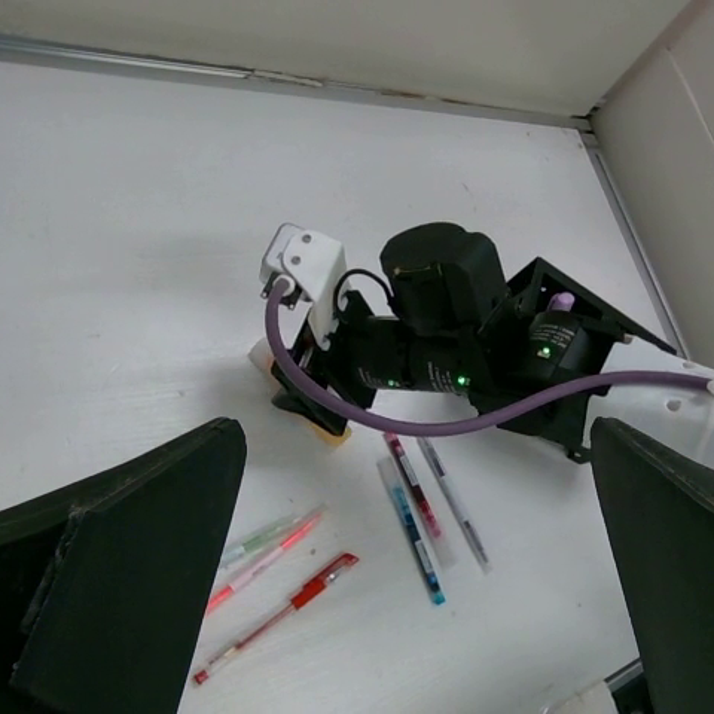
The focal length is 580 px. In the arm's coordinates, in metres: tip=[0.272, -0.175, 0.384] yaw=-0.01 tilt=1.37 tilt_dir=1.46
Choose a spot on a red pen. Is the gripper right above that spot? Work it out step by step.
Red pen: pixel (330, 573)
Where the gripper would land: (208, 575)
Gap right in the picture ≈ 0.097 m
Gap up in the picture ≈ 0.007 m
Picture right, in the arm's axes = (cos(yaw), sin(yaw)) = (cos(-0.01), sin(-0.01)) = (1.000, -0.010)
Picture up, in the arm's axes = (-sin(yaw), cos(yaw)) = (0.010, 1.000)
Move = gap right × picture right + gap up × picture up = 0.097 × (1.000, -0.010) + 0.007 × (0.010, 1.000) = (0.097, 0.006) m
Target = tip + move = (0.272, -0.175) + (0.097, 0.006) = (0.369, -0.169) m
Length of the move = √(0.097² + 0.006²) = 0.097 m
Lined up (within 0.02 m)? 0.097 ≥ 0.02, so no
